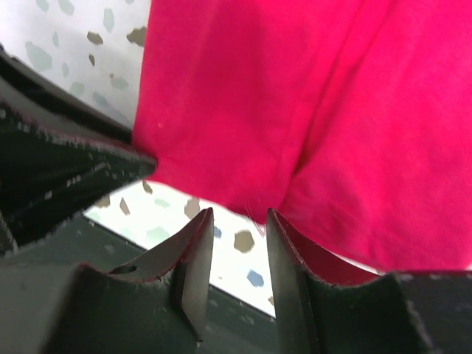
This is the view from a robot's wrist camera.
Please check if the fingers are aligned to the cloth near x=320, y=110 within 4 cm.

no

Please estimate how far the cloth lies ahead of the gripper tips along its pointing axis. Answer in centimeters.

Approximately 3.8 cm.

